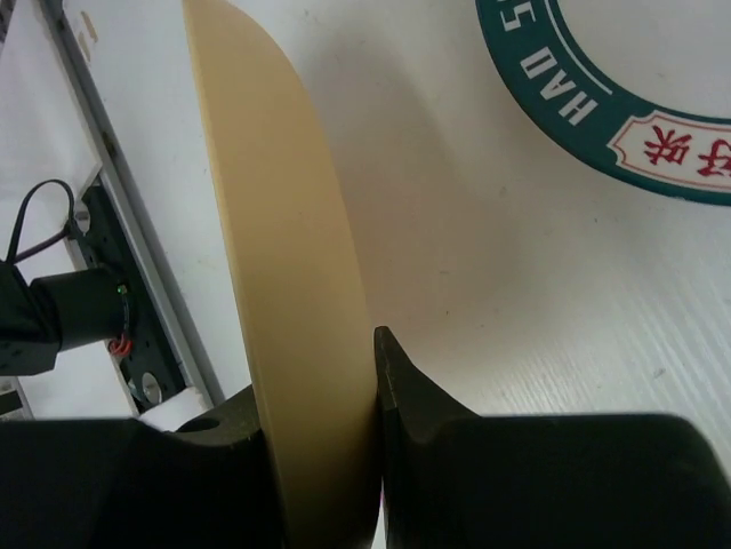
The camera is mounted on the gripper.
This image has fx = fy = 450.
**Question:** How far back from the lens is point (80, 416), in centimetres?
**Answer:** 53.4 centimetres

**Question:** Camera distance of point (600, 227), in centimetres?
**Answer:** 16.4 centimetres

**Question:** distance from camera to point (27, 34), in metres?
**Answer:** 0.417 metres

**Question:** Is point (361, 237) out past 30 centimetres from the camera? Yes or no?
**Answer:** no

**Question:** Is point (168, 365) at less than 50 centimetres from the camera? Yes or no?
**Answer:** yes

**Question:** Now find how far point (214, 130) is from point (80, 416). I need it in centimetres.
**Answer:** 59.3 centimetres

